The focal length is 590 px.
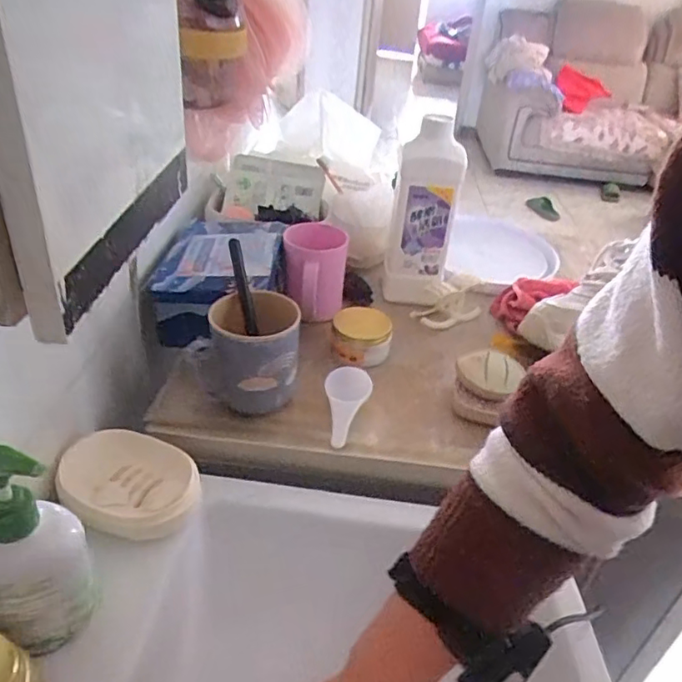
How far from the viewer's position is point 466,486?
392 millimetres

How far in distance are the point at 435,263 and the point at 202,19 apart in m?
0.39

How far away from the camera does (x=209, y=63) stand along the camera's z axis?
55.3 cm

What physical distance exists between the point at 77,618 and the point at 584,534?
342 mm

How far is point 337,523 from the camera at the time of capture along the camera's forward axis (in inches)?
21.57

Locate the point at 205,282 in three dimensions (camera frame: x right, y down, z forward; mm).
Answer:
(-146, -63, 636)

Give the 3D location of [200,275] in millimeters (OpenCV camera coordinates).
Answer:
(-153, -71, 644)

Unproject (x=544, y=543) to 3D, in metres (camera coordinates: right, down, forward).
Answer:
(0.127, 0.126, 0.367)

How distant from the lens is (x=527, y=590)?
1.234 ft

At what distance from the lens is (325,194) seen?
86.9cm

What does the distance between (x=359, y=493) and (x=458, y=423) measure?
0.13m

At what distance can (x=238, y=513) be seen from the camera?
0.53 m

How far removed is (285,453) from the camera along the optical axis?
0.56 metres

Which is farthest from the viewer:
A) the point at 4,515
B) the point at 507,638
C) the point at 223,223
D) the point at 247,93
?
the point at 223,223

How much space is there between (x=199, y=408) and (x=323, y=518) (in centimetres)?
15.9

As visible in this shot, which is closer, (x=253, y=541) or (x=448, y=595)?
(x=448, y=595)

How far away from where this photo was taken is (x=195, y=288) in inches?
24.77

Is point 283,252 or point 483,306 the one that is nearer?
point 283,252

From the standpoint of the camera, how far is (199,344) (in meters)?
0.54

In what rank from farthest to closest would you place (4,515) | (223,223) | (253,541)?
(223,223) > (253,541) > (4,515)

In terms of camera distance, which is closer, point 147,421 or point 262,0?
point 147,421

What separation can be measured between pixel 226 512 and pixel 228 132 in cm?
42.7

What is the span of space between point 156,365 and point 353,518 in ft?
1.15
